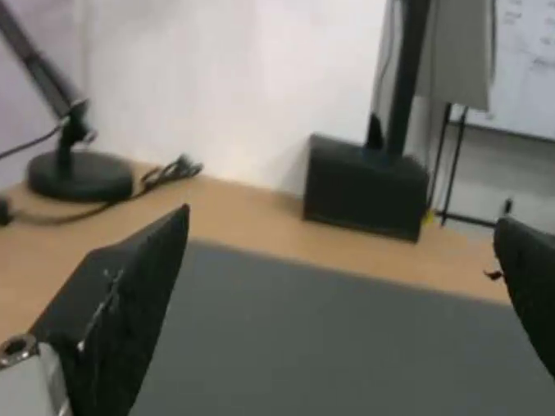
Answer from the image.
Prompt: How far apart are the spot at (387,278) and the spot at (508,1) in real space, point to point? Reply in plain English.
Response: Best guess: 256 centimetres.

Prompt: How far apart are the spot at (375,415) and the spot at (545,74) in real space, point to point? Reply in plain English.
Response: Best guess: 290 centimetres.

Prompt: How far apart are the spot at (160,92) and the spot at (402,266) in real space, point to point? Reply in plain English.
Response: Best guess: 50 centimetres.

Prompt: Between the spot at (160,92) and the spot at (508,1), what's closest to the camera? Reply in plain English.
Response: The spot at (160,92) sits closer.

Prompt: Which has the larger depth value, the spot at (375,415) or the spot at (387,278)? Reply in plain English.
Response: My answer is the spot at (387,278).

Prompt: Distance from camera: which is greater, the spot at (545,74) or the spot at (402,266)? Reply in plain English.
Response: The spot at (545,74) is further away.

